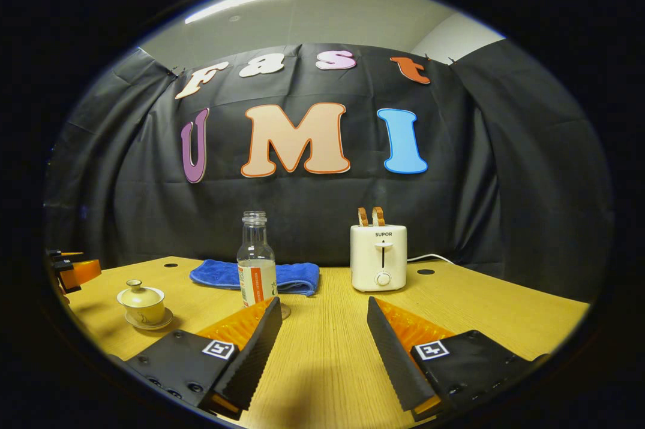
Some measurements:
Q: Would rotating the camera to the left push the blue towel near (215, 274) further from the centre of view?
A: no
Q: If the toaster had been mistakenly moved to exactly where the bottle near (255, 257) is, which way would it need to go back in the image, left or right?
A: right
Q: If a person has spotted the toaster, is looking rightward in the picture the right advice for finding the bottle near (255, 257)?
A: no
